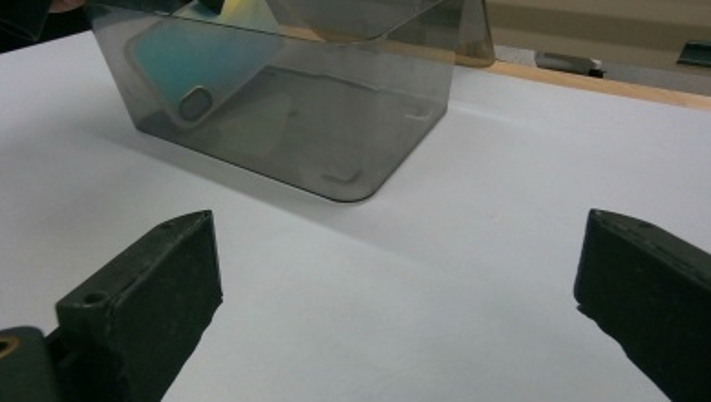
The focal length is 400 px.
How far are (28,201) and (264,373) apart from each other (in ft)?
0.682

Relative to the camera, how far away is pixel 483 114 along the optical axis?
0.336 meters

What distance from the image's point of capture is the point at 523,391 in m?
0.154

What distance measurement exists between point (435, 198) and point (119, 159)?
22.9 centimetres

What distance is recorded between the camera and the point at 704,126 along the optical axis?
310 millimetres

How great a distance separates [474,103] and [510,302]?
0.216 metres

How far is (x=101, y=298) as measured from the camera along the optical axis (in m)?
0.060

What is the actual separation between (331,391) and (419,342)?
43mm

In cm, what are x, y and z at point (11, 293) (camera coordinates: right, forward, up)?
(-17.1, 19.9, -4.6)

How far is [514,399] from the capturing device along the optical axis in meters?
0.152

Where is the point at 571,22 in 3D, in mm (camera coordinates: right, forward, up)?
(673, 1217, 557)

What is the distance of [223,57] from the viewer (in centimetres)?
22.4

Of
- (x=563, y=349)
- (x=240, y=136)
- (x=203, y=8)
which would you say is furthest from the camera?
(x=203, y=8)

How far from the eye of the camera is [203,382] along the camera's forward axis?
0.161 m

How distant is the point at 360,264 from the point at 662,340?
5.80 inches

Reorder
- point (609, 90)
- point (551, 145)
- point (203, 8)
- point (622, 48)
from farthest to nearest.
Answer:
point (622, 48) > point (609, 90) > point (203, 8) > point (551, 145)

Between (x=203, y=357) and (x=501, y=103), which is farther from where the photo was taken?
(x=501, y=103)

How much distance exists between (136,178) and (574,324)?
27.8cm

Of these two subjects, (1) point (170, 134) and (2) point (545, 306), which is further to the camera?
(1) point (170, 134)

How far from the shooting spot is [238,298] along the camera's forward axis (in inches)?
7.60

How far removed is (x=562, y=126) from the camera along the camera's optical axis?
0.316 meters

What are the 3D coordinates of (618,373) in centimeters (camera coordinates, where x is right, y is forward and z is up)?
(10.7, 15.8, -7.0)

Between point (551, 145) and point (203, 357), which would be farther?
point (551, 145)
